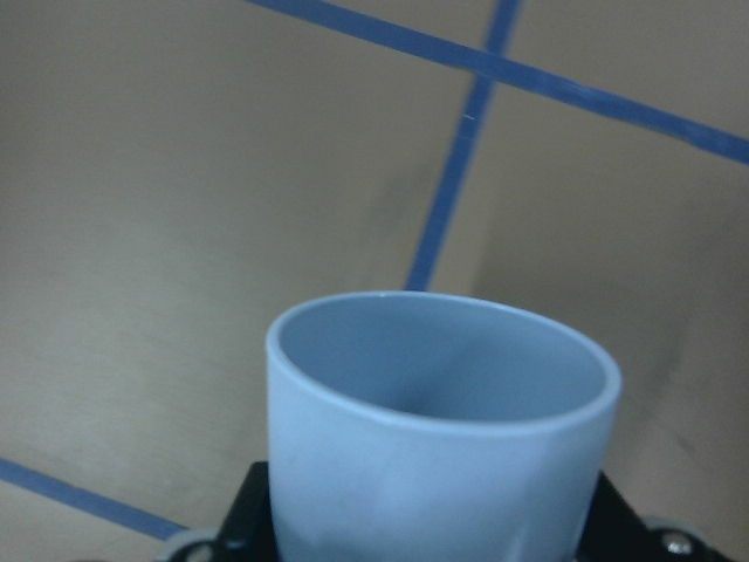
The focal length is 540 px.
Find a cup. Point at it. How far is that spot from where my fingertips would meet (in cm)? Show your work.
Where the fingertips would meet: pixel (417, 478), depth ≈ 16.0 cm
Cup: pixel (440, 424), depth ≈ 10.0 cm
Ahead = object depth − fingertip depth = 10.0 − 16.0 = -6.0 cm
Right of the fingertips ≈ 0.0 cm
Down from the fingertips ≈ -3.2 cm
Distance = √(ahead² + right² + down²) = √((-6.0)² + 0.0² + (-3.2)²) = 6.8 cm
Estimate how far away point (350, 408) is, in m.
0.10
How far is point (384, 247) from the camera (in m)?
0.23
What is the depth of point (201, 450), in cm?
24.4
